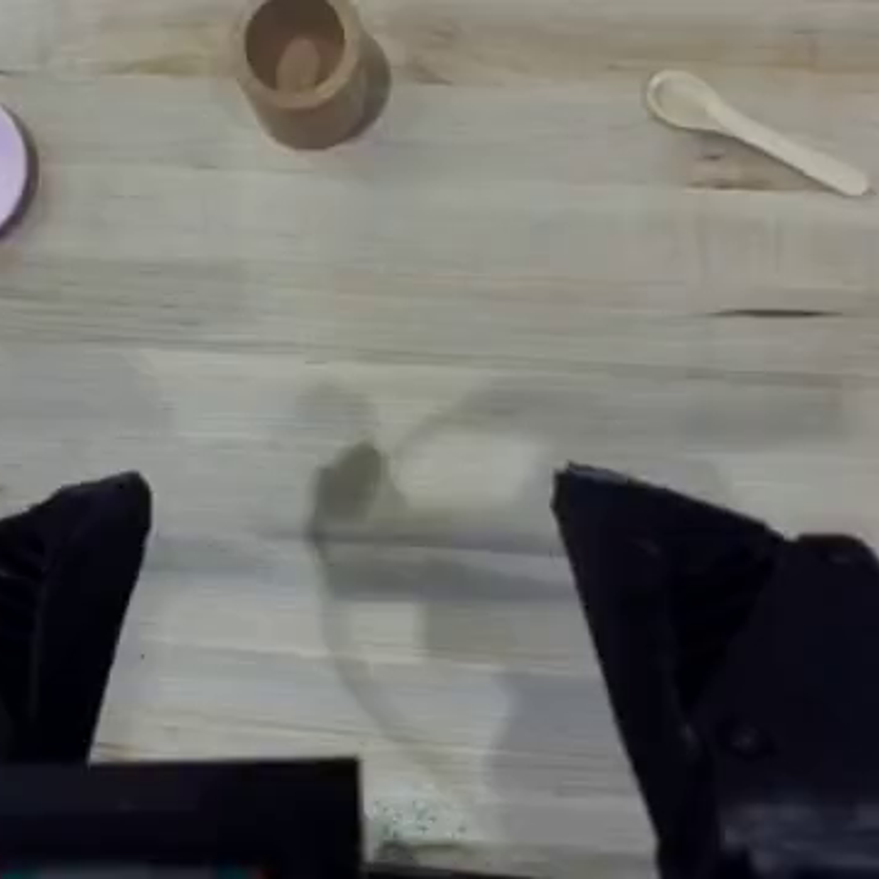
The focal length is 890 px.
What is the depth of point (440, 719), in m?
0.432
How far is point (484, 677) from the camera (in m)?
0.430
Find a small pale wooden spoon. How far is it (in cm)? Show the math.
Pixel: (753, 130)
Edges: (647, 83), (865, 192)
Span in the image = sqrt((865 - 647)^2 + (192 - 83)^2) = 244 px
True span ≈ 11.3 cm
Depth = focal length * true span / span in the image = 890 * 11.3 / 244 = 41.2 cm
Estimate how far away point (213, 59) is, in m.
0.444
